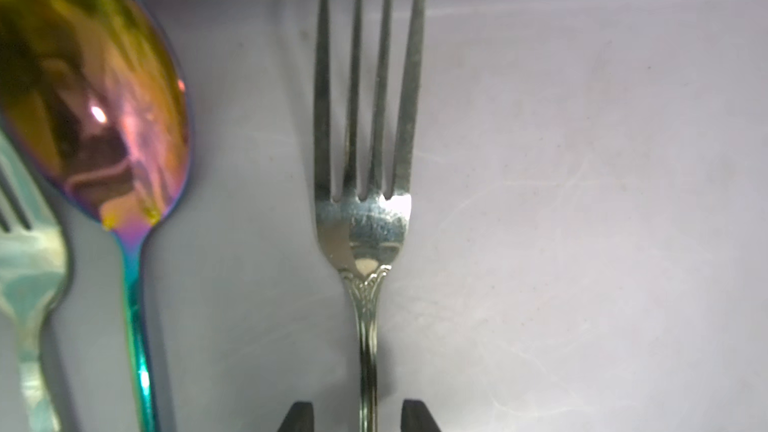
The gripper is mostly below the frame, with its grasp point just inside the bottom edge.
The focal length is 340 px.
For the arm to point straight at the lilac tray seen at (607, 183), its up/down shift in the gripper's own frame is five centimetres up.
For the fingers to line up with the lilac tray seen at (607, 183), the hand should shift eight centimetres right.
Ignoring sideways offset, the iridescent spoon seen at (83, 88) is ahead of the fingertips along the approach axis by one centimetre.
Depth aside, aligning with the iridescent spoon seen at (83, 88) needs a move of five centimetres left and eight centimetres up.
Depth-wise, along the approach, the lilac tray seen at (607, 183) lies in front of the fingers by four centimetres.
